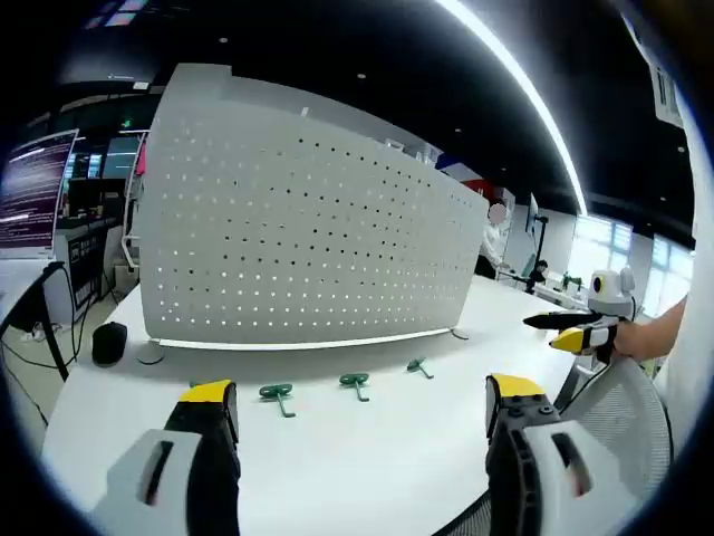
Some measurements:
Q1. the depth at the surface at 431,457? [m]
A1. 0.204 metres

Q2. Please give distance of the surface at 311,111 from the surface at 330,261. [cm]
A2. 293.2 centimetres

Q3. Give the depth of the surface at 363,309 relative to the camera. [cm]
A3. 43.7 centimetres

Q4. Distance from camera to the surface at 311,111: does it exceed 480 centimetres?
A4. nope

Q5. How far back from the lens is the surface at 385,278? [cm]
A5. 44.1 centimetres

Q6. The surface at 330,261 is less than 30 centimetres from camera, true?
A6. nope

